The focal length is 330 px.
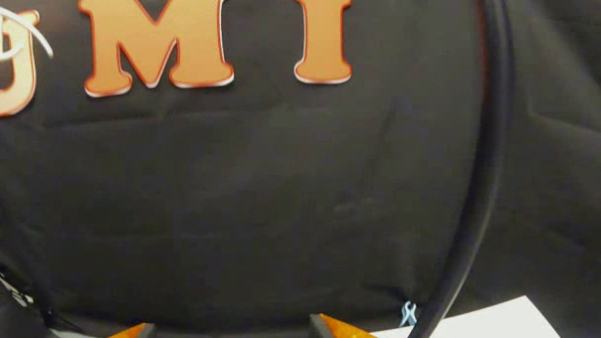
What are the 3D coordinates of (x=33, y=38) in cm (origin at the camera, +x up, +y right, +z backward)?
(40.4, -63.4, -52.4)

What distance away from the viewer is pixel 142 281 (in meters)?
0.891

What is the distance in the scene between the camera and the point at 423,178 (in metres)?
1.031

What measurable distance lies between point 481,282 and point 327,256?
2.512 ft

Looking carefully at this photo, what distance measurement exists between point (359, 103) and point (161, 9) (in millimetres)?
609

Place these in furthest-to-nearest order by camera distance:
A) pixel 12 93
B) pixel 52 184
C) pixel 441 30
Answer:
pixel 441 30 → pixel 52 184 → pixel 12 93

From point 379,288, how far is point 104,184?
1.083 m

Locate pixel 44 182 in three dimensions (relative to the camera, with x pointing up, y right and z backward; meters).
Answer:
(-0.031, -0.712, -0.682)

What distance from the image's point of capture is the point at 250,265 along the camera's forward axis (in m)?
0.980

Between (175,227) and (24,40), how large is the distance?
75.1 cm

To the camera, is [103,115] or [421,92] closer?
[103,115]

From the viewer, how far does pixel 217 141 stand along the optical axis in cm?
82.5

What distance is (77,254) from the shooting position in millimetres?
788

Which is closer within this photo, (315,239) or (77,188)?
(77,188)

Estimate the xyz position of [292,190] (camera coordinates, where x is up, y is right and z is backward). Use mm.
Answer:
(-70, -24, -928)

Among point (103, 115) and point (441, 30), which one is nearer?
point (103, 115)

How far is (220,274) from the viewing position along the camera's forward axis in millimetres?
962

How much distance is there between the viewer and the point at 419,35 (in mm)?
863

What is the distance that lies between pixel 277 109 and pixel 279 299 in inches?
29.46

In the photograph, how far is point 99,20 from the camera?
605 mm

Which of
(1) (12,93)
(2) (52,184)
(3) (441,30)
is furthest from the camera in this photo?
(3) (441,30)

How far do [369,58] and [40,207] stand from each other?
3.570 feet

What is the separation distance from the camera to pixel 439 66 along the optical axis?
91.2cm
